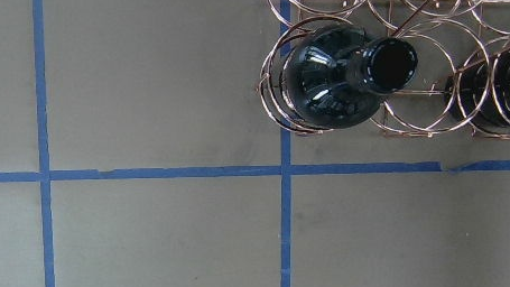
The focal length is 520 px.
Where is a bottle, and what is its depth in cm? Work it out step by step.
Pixel: (341, 72)
Edges: (312, 33), (378, 107)
Size in pixels = √((378 − 312)² + (107 − 33)²) = 99 px
Physical size ≈ 6.8 cm
Distance = focal length × physical size / size in pixels = 520 × 6.8 / 99 = 35.7 cm
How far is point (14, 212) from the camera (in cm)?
53.9
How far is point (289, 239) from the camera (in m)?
0.535
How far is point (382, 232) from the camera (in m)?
0.531
